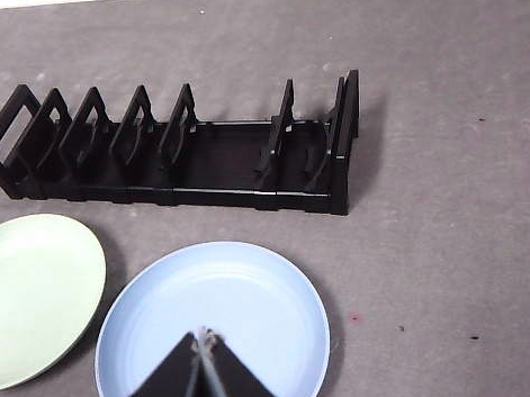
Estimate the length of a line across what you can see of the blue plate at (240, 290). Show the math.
Physical size: about 19.9 cm
Edges: (103, 325), (328, 329)
Apparent size = sqrt((328 - 103)^2 + (329 - 325)^2) = 225 px
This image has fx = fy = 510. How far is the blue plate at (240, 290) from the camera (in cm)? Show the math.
Distance from the camera = focal length * physical size / apparent size = 510 * 19.9 / 225 = 45.1 cm
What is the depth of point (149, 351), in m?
0.461
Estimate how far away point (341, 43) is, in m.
0.643
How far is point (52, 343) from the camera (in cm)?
48.8
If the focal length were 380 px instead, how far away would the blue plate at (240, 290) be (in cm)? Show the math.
Distance from the camera = focal length * physical size / apparent size = 380 * 19.9 / 225 = 33.6 cm
